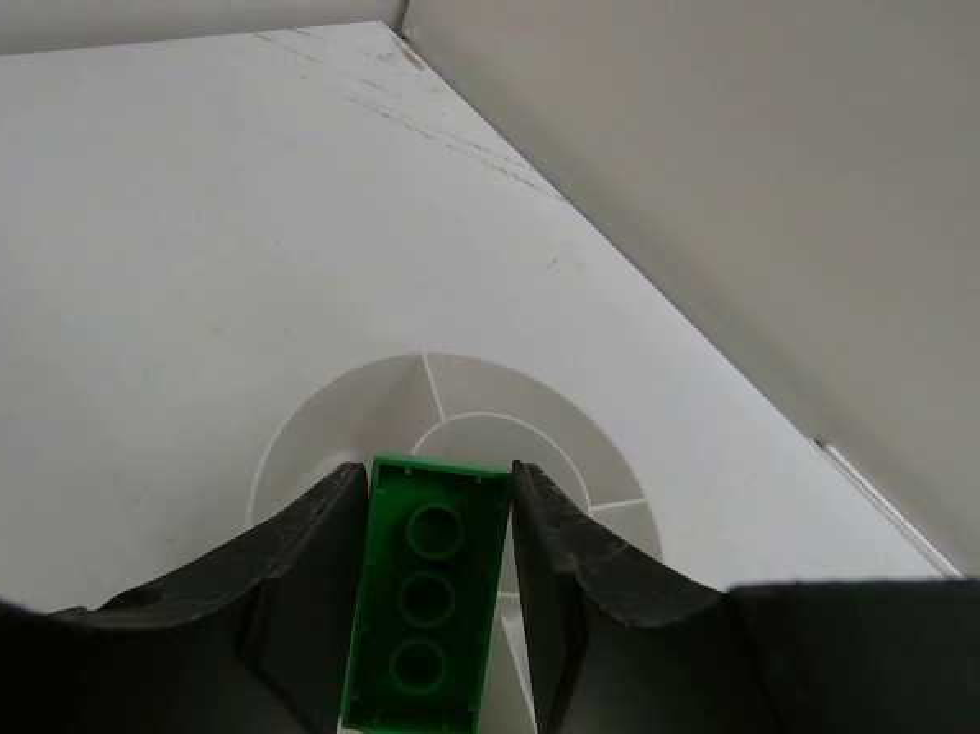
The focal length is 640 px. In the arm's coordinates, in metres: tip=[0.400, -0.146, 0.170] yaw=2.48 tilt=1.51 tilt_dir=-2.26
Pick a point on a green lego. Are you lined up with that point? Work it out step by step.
Green lego: at (439, 516)
Where the gripper would land, going straight down: (434, 473)
Offset right in the picture ≈ 0.001 m
Offset up in the picture ≈ -0.012 m
Picture right, in the arm's axes = (cos(yaw), sin(yaw)) = (cos(2.48), sin(2.48)) = (-0.789, 0.614)
Picture up, in the arm's axes = (-sin(yaw), cos(yaw)) = (-0.614, -0.789)
Move = offset right * picture right + offset up * picture up = 0.001 * (-0.789, 0.614) + (-0.012) * (-0.614, -0.789) = (0.007, 0.010) m
New position = tip + move = (0.400, -0.146) + (0.007, 0.010) = (0.407, -0.136) m
Length of the move = sqrt(0.007^2 + 0.010^2) = 0.012 m
Lined up (within 0.02 m)? 0.012 < 0.02, so yes
